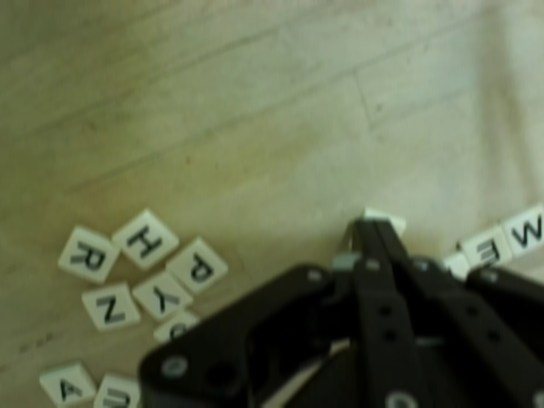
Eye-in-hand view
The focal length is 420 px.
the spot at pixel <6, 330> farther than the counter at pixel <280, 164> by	1.0 in.
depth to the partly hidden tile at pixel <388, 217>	6.8 in.
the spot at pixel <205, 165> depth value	6.3 in.
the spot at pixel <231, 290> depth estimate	7.2 in.
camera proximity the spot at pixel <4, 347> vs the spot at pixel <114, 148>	The spot at pixel <114, 148>.
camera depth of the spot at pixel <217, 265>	6.8 in.
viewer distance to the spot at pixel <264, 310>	4.1 in.
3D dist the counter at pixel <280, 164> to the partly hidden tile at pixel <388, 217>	2.0 in.
